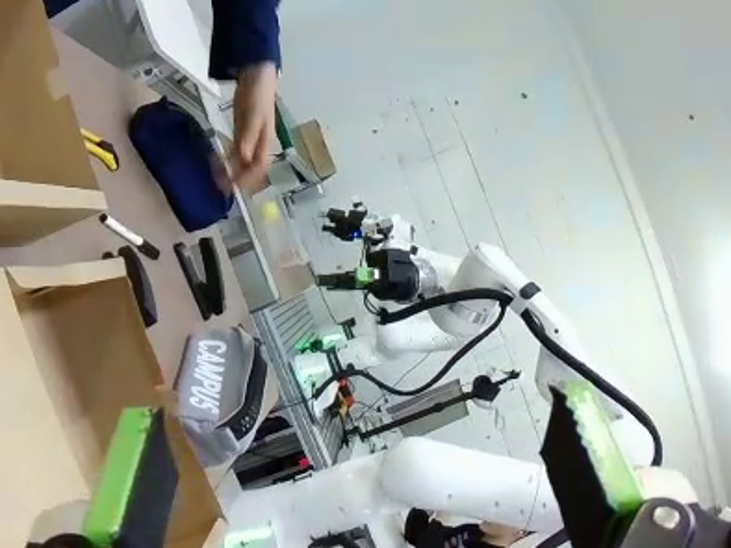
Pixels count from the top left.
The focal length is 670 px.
The depth of pixel (368, 489) is 1.03 meters.
By my estimate, pixel (557, 51) is 3.49 meters from the camera.
In the real scene, pixel (663, 327) and pixel (368, 489) are separated by 3.01 meters, point to point.
Comparing pixel (334, 469) with pixel (644, 368), the nearer to the camera is pixel (334, 469).
From the viewpoint of this photo, pixel (663, 327) is 3.53 meters away.
The depth of pixel (564, 207) is 3.51 meters.
The segment joining pixel (334, 469) and pixel (557, 51) has a length of 3.08 meters.
